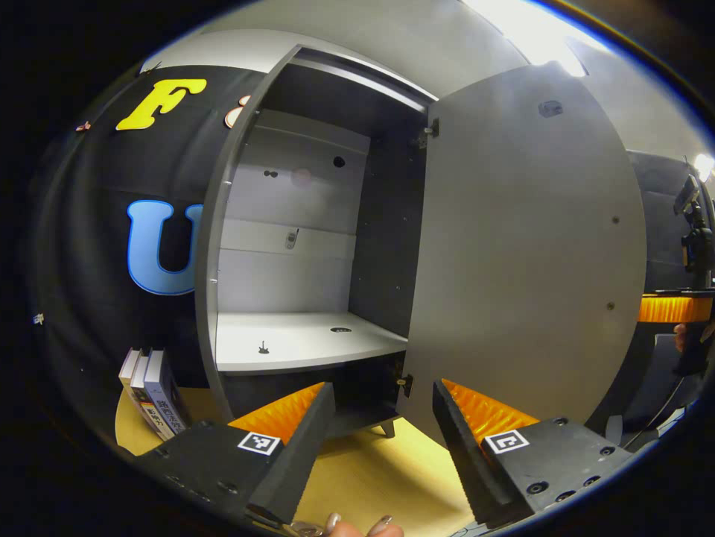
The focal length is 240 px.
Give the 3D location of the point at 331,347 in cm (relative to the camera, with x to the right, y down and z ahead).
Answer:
(-4.7, 15.3, 38.5)

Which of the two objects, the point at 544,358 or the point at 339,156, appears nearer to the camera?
the point at 544,358

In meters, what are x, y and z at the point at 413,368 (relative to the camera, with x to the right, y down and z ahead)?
(0.106, 0.223, 0.419)

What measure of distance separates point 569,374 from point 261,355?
0.428 m

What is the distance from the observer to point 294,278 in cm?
59.6

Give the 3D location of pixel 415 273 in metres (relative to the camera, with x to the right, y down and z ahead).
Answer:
(0.112, 0.011, 0.453)

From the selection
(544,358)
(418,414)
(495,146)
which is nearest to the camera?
(544,358)

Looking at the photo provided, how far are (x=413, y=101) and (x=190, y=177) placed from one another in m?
0.660

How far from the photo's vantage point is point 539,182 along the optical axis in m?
0.237

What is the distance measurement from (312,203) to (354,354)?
0.441 metres

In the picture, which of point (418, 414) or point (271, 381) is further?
point (271, 381)

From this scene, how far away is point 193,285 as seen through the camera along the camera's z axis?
57.5 centimetres

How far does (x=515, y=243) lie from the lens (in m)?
0.275

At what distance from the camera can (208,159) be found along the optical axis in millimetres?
565

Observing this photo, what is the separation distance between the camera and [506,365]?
0.264 m

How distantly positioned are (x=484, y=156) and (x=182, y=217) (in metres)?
0.760

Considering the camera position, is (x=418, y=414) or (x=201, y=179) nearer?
(x=418, y=414)

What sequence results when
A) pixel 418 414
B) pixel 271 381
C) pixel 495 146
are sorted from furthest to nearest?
pixel 271 381, pixel 418 414, pixel 495 146

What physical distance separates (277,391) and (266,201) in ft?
1.743

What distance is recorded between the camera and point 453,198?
37.5 centimetres

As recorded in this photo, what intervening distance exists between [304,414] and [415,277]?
385 millimetres

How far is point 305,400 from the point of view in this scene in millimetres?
115

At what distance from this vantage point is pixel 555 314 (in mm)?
215
